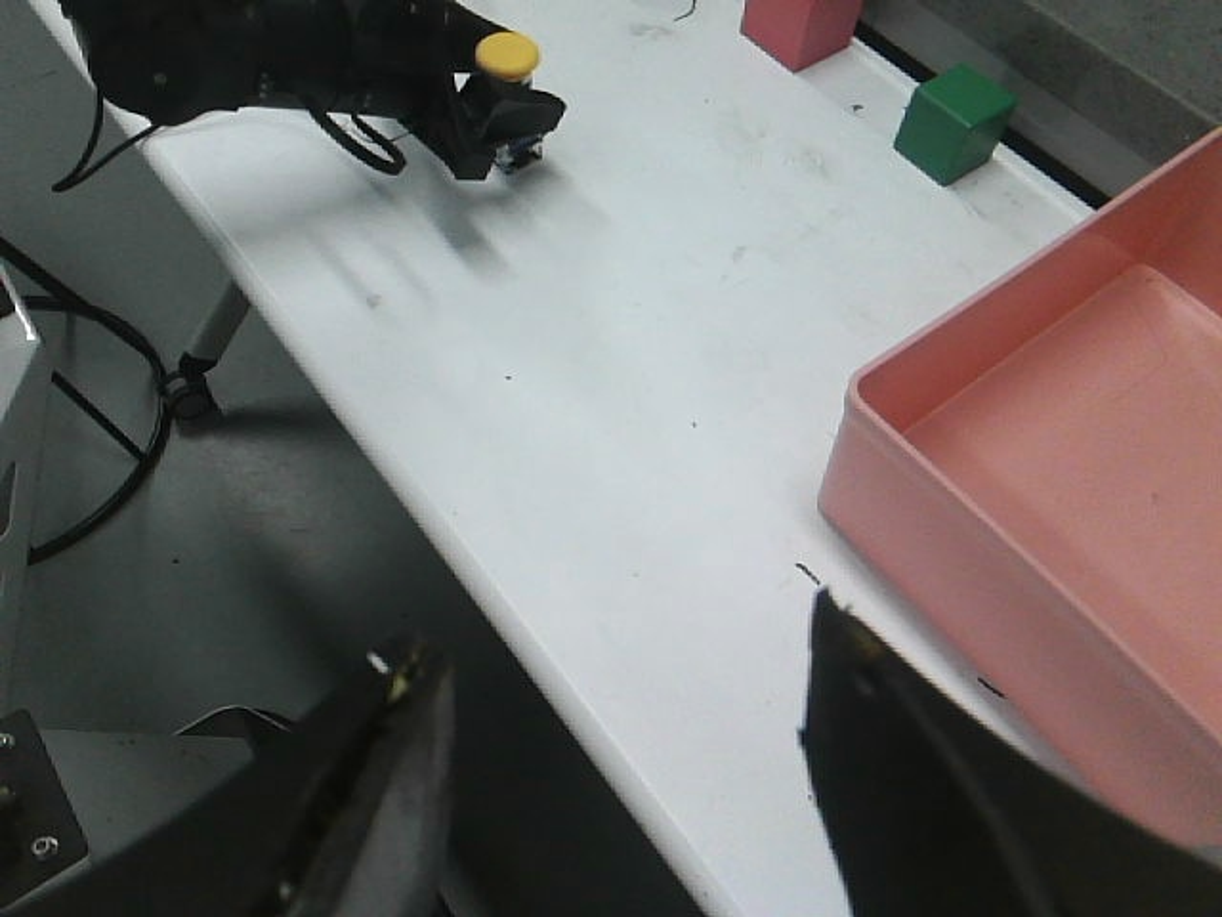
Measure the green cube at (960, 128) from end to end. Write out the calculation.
Actual size ~ 6.3 cm
Edges: (911, 103), (996, 146)
Size in pixels = sqrt((996 - 911)**2 + (146 - 103)**2) = 95 px
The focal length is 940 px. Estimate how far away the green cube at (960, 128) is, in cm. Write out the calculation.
Depth = focal length * actual size / size in pixels = 940 * 6.3 / 95 = 62.3 cm
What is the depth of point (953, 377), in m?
0.50
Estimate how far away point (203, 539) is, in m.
1.23
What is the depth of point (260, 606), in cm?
118.9
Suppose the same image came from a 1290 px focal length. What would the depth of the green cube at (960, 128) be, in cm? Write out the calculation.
Depth = focal length * actual size / size in pixels = 1290 * 6.3 / 95 = 85.5 cm
